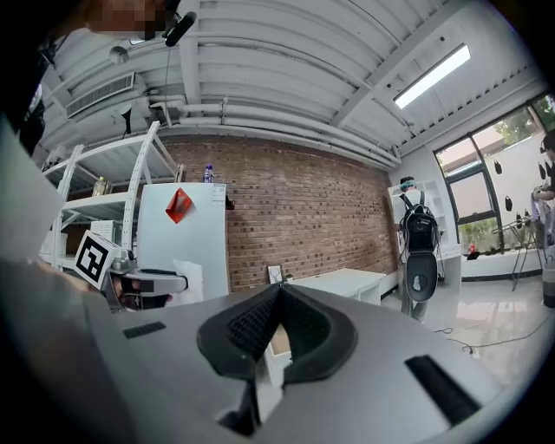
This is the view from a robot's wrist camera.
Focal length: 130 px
[request] From the camera's point of view, which is nearer: the point at (347, 277) or the point at (306, 210)?
[reply] The point at (347, 277)
[request] How far from the point at (283, 214) is the point at (387, 277)? A rough figure will do.
[reply] 2.1 m
[request] What's the depth of the point at (301, 158) in this frame? A rough figure will do.
[reply] 1.6 m
